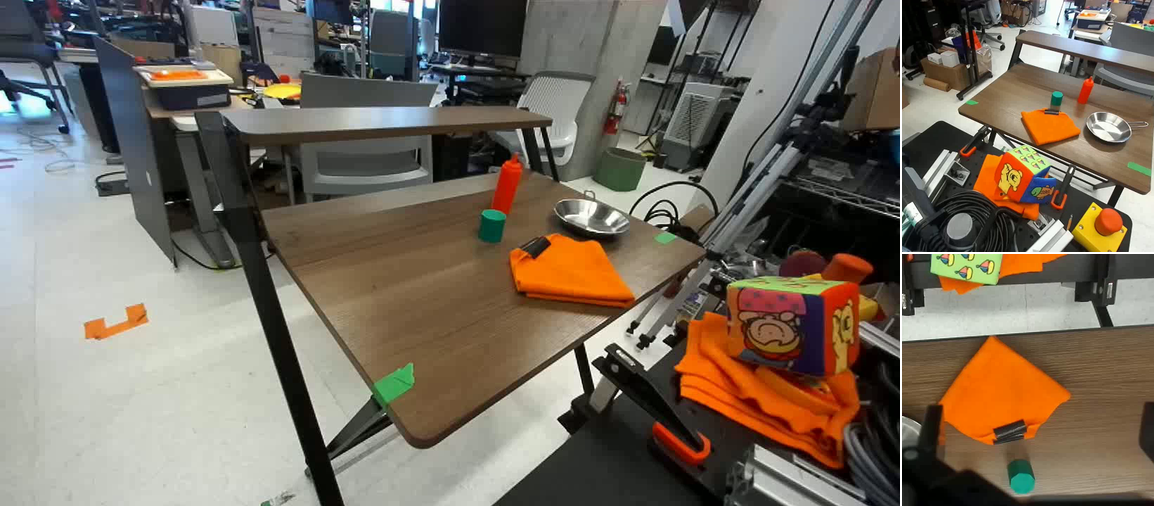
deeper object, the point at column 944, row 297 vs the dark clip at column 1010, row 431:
point at column 944, row 297
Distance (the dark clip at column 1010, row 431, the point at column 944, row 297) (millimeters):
703
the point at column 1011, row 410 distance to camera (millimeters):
567
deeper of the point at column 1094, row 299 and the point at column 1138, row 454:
point at column 1138, row 454
